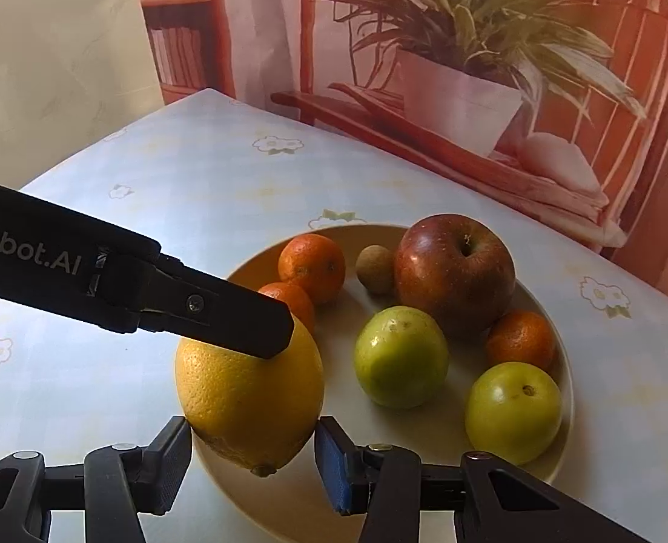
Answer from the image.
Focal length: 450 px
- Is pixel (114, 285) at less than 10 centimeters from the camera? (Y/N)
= Y.
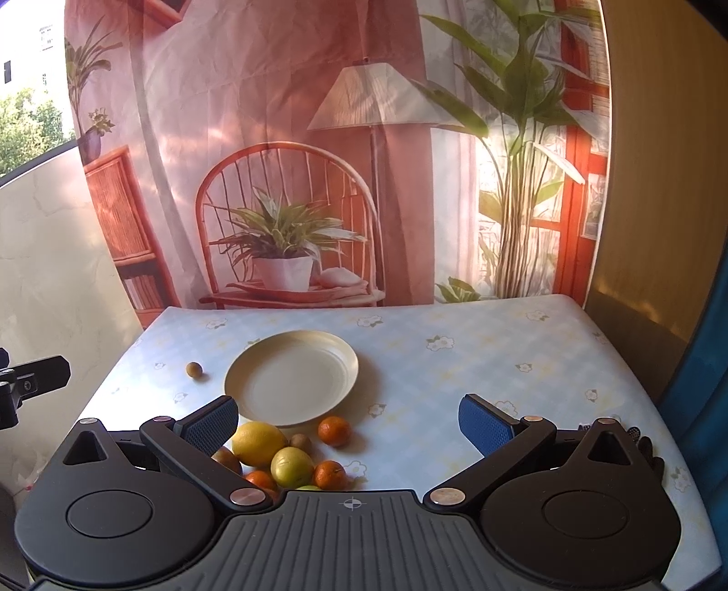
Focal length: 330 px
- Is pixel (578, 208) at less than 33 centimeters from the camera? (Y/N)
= N.
